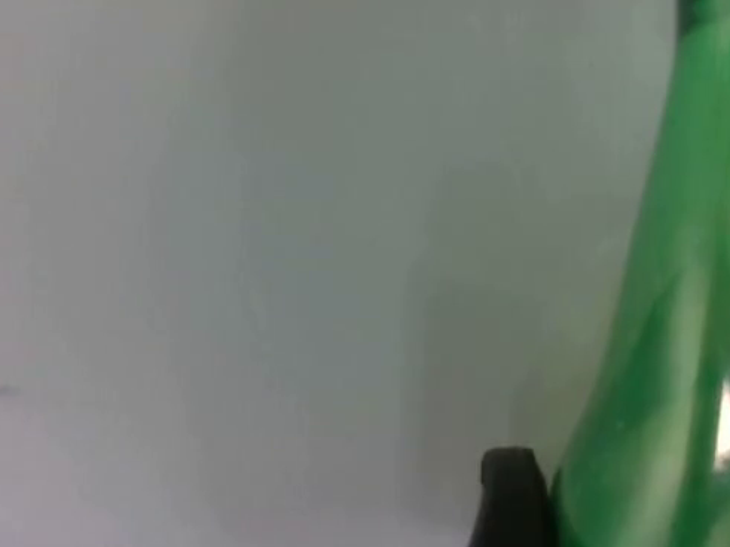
Operator: What distance is the plain white desk at x=196, y=262 from the camera at?
Options: 5.5 cm | 2.5 cm | 12.1 cm
Robot: 12.1 cm
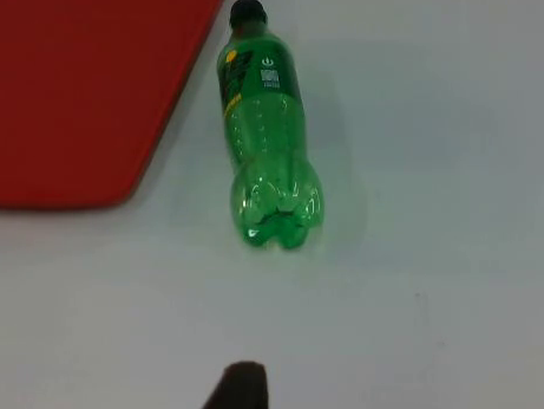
Operator: What distance is the surface at x=493, y=305 from the camera at?
Options: 22.8 cm | 45.2 cm
Robot: 45.2 cm
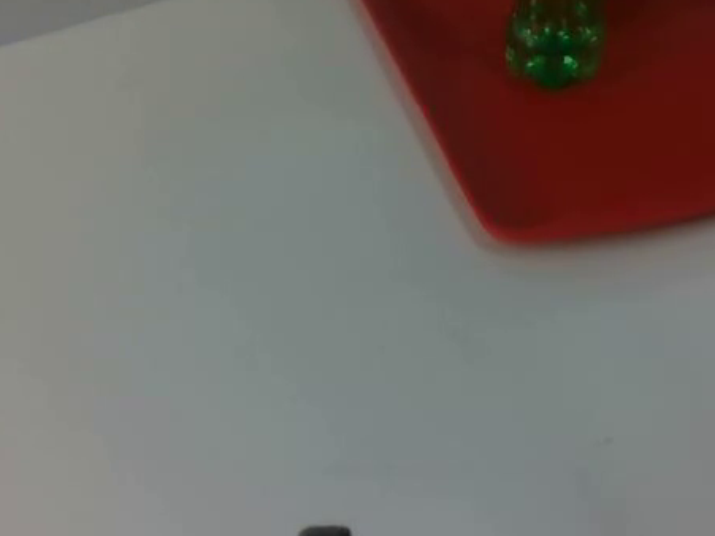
Operator: What distance is the surface at x=397, y=436 from the camera at?
Options: 26.5 cm | 46.4 cm
Robot: 46.4 cm
